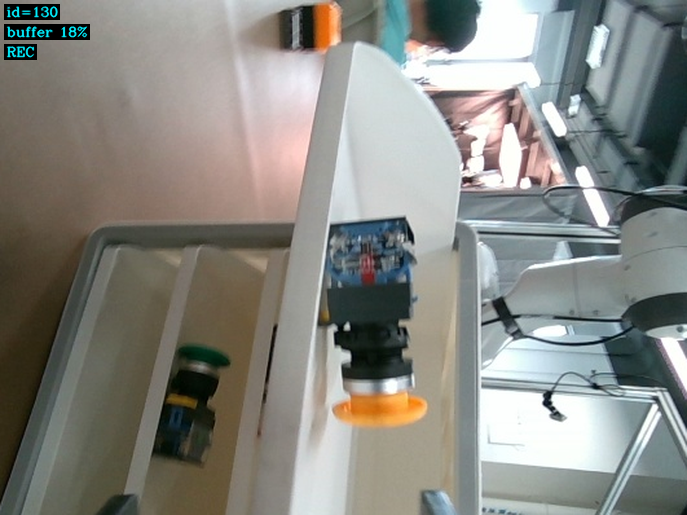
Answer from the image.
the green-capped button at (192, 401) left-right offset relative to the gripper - 70 millimeters left.
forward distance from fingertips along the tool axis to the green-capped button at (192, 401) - 165 millimeters.
